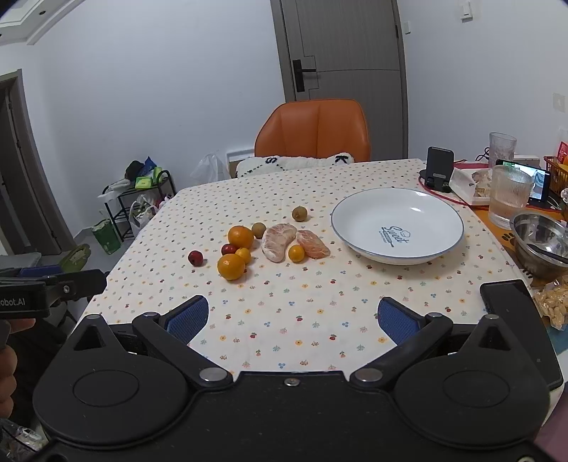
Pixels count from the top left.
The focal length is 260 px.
What's the spatial distance between the surface at (348, 80) and the surface at (191, 255)?
A) 0.9m B) 1.7m
B
the surface at (205, 174) further from lens than the surface at (427, 103)
A) No B) Yes
B
Given the surface at (305, 305) and the surface at (191, 255), return the one closer to the camera.
A) the surface at (305, 305) B) the surface at (191, 255)
A
Please report the distance between the lens and the surface at (184, 172).
A) 14.0m B) 2.0m C) 3.8m D) 7.3m
B
Checking: how far is the surface at (115, 167) from the surface at (305, 305)?
A) 7.5m B) 1.3m C) 2.3m D) 4.2m
C
Could you estimate how far the surface at (115, 167) is from the camera?
A) 1.2m B) 0.8m C) 1.9m
C
depth from camera for the surface at (348, 80)
A) 3.0m B) 0.4m C) 1.6m D) 0.8m
C
Taking depth into account, what's the distance between the surface at (184, 172) and the surface at (205, 174)?
A) 0.4m B) 1.1m C) 0.6m D) 0.2m
A
